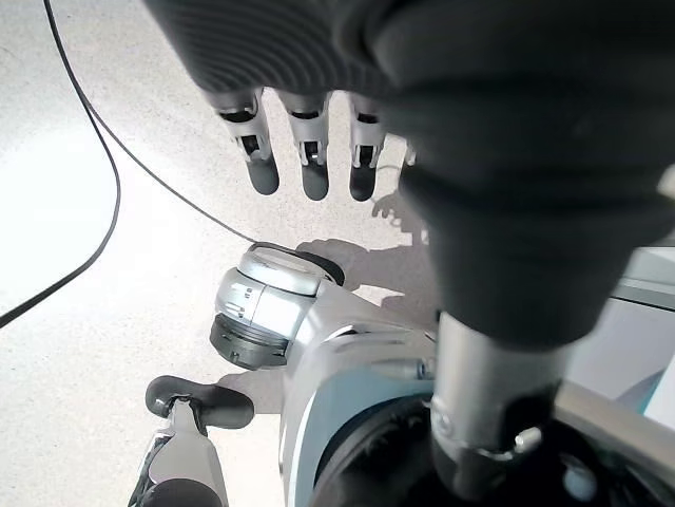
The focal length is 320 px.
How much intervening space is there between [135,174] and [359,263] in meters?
0.43

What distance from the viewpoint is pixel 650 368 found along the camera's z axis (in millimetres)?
442

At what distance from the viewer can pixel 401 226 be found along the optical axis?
701 millimetres

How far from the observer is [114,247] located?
543 mm

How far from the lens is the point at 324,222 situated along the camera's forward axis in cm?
66.5

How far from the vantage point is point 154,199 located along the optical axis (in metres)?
0.55

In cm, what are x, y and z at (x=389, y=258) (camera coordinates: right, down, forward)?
(12.5, -4.5, 70.2)

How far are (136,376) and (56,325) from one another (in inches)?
5.78

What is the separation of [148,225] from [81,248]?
106mm

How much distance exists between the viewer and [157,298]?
0.57 meters

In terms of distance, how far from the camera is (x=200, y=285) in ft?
1.90

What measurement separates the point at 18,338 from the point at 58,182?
0.841ft

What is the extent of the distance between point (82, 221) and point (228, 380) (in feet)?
1.18

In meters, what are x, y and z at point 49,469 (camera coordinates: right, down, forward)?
(-0.478, 0.323, 0.554)

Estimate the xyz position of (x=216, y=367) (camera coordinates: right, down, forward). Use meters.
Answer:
(-0.214, 0.163, 0.604)

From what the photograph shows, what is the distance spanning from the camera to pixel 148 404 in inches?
20.63

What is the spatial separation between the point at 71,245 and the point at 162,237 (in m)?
0.14

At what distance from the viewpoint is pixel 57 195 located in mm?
517
